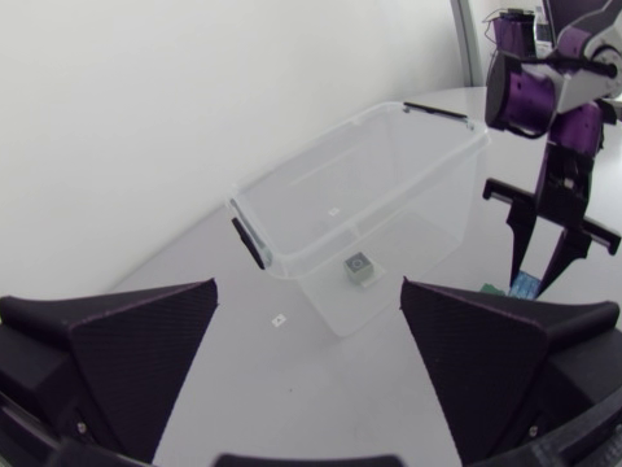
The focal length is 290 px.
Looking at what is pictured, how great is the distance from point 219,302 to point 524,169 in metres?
0.61

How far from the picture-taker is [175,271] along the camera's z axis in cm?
55.5

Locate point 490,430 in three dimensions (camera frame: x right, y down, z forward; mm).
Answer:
(41, 46, 47)

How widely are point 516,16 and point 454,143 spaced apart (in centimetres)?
123.0

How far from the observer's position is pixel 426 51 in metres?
0.95

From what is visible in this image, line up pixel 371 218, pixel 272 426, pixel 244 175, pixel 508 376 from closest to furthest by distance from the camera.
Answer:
pixel 508 376 → pixel 371 218 → pixel 272 426 → pixel 244 175

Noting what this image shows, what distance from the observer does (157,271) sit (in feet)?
1.89

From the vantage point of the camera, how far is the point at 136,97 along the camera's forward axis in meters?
0.48

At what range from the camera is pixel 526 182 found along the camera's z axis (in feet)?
1.41

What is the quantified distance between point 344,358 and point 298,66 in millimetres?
684

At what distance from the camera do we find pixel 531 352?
0.04 m

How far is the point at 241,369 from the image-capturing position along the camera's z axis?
1.163 ft

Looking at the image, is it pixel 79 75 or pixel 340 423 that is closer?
pixel 340 423

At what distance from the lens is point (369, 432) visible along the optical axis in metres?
0.25

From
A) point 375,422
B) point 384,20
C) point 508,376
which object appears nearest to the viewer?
point 508,376

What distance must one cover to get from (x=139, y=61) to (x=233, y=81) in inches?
8.99

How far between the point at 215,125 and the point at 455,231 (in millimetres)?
544

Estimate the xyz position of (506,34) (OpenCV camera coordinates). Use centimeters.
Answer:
(91.1, -89.2, 89.4)

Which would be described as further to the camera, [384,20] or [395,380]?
[384,20]

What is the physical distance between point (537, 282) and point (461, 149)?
165mm

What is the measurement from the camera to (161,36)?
0.46 meters

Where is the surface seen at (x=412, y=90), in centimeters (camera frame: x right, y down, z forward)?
(39.3, -54.1, 98.0)

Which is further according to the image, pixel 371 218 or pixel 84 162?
pixel 84 162
